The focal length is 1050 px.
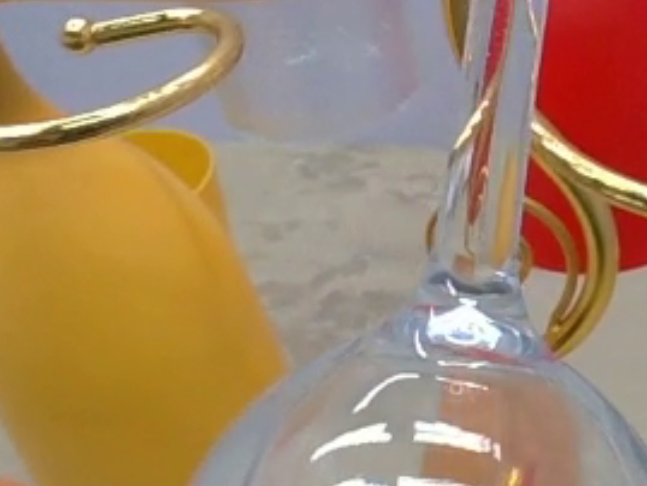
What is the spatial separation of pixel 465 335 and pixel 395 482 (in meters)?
0.021

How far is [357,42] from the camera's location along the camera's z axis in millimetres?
336

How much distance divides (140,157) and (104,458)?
3.21 inches

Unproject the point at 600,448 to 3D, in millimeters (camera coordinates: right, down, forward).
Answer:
(30, 22, 110)

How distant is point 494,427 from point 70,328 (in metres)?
0.183

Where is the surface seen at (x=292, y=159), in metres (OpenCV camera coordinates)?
(-0.021, -0.059, 0.795)

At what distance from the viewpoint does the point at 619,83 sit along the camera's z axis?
32.0 centimetres

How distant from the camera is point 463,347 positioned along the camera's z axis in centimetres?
11.6

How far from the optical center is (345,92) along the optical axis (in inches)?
13.75

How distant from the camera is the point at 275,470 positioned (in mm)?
108

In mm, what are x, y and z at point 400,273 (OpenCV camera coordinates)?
(50, 20, 663)

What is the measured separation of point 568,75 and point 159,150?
237mm

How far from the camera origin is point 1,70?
0.258 m

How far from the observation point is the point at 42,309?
0.889ft

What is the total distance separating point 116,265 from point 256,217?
0.469 metres

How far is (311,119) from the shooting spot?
14.12 inches

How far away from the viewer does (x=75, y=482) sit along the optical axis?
0.296 m

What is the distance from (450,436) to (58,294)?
0.591 feet
